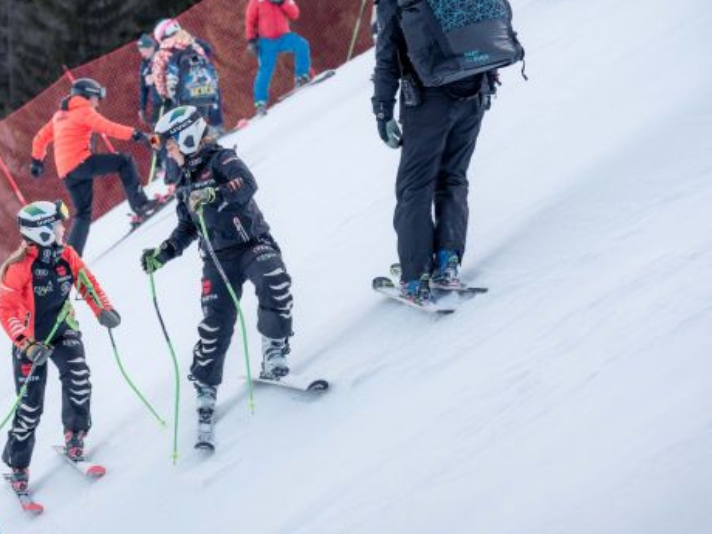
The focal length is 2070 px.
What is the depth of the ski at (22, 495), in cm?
1328.1
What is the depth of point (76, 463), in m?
13.15
